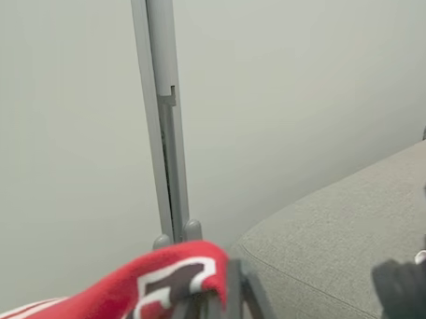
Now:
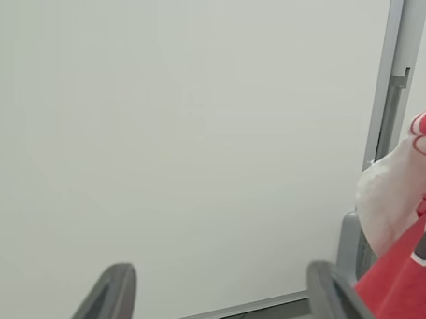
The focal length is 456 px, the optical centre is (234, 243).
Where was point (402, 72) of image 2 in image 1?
[167, 90]
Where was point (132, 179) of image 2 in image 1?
out of view
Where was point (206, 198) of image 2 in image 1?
out of view
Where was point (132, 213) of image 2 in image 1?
out of view
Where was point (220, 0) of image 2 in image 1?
out of view
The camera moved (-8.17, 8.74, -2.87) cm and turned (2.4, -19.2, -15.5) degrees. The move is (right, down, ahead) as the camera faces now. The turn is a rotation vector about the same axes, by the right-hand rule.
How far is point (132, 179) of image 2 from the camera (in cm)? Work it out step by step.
Match in image 1: out of view, so can't triangulate
Depth by eye ≈ 67.2 cm
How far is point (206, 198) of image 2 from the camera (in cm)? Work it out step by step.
Match in image 1: out of view, so can't triangulate
Depth by eye ≈ 73.3 cm
